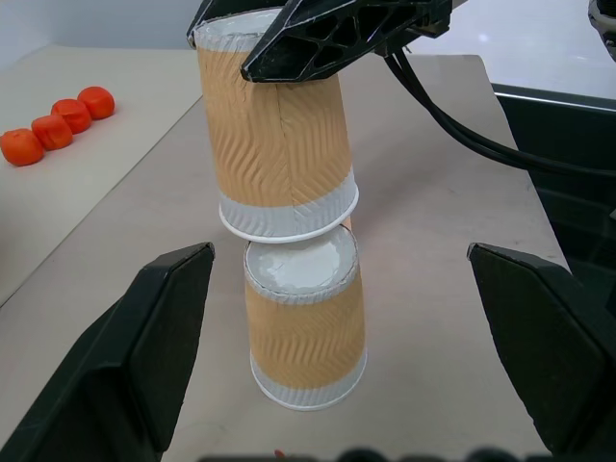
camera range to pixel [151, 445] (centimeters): 6.9
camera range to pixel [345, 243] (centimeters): 16.9
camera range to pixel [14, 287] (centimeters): 27.2
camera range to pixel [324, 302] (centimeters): 15.7
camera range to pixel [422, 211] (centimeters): 31.3
